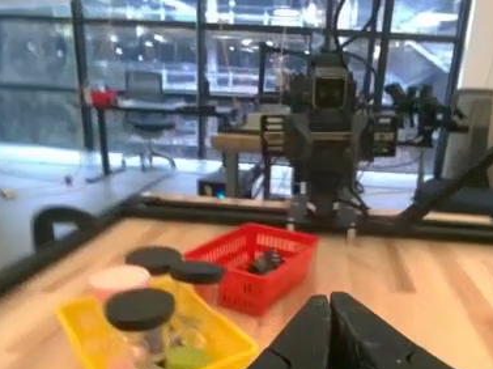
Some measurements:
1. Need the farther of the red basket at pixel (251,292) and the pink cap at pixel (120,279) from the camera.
red basket
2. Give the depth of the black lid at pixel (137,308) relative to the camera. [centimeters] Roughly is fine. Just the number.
28
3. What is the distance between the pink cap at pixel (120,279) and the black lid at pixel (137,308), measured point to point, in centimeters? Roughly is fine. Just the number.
5
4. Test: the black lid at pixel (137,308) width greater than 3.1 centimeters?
yes
